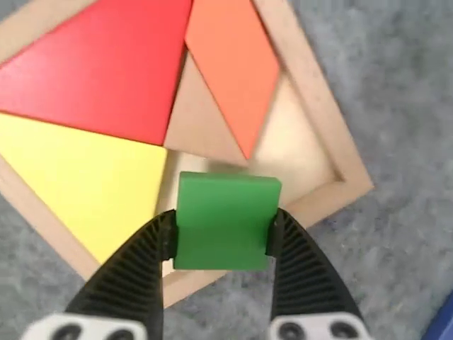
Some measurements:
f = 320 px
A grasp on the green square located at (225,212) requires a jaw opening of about 3.3cm.
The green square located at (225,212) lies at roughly 10.9cm from the camera.
